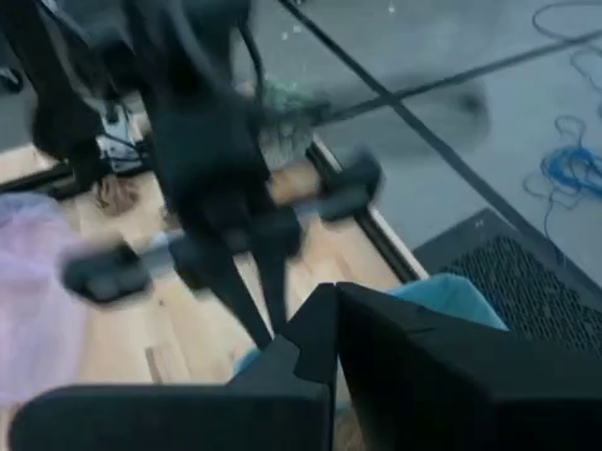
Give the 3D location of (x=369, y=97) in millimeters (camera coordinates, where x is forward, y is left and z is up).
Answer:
(2227, -372, 703)

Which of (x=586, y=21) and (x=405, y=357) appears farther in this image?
(x=586, y=21)

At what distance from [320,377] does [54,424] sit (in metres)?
0.036

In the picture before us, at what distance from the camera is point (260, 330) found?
8.76 inches

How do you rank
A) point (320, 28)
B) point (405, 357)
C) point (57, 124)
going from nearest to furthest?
1. point (405, 357)
2. point (57, 124)
3. point (320, 28)

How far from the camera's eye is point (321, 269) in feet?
1.989

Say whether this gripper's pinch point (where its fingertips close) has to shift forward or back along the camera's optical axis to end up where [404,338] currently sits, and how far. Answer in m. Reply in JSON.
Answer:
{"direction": "back", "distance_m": 0.042}

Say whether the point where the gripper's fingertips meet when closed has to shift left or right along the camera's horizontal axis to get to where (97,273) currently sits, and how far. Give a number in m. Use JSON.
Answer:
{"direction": "left", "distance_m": 0.116}

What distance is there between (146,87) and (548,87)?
2579 mm

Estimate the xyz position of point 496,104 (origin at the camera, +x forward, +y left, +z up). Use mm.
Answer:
(2165, -1036, 643)

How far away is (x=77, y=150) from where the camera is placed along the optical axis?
66.3 centimetres

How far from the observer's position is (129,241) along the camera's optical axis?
2.112 feet

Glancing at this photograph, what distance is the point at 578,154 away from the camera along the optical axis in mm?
1919

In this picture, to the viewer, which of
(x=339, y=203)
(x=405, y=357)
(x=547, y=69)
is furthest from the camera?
(x=547, y=69)

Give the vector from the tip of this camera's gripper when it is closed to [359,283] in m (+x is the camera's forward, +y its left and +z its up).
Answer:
(0.482, -0.075, -0.066)

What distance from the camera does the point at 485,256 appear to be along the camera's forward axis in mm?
856

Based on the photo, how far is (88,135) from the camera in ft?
2.058

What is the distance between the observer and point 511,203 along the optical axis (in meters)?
1.739

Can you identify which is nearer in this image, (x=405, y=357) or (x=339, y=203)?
(x=405, y=357)

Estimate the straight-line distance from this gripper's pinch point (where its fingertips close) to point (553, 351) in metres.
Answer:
0.059

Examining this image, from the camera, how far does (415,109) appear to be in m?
2.157

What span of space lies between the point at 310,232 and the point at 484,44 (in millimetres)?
2501

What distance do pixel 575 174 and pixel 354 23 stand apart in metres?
1.708

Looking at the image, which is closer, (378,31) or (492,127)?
(492,127)

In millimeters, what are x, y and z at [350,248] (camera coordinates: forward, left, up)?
(629, -76, -36)

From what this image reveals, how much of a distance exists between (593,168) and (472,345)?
224.4cm

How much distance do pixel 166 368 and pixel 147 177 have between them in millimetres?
362
